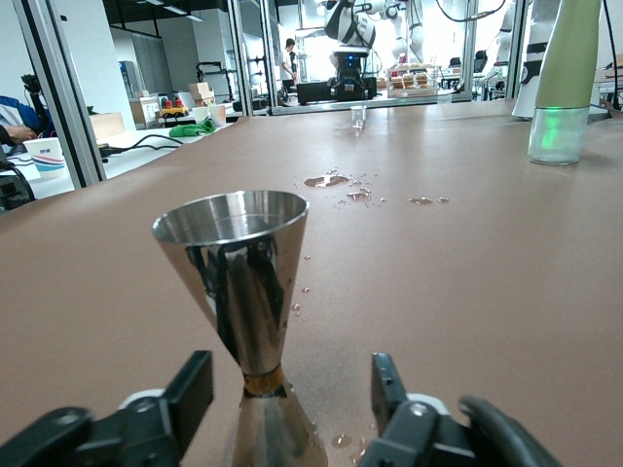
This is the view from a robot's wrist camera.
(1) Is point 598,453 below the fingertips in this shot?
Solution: yes
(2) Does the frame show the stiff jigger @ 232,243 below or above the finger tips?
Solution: above
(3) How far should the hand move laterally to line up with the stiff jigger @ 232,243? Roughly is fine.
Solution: left 1 centimetre
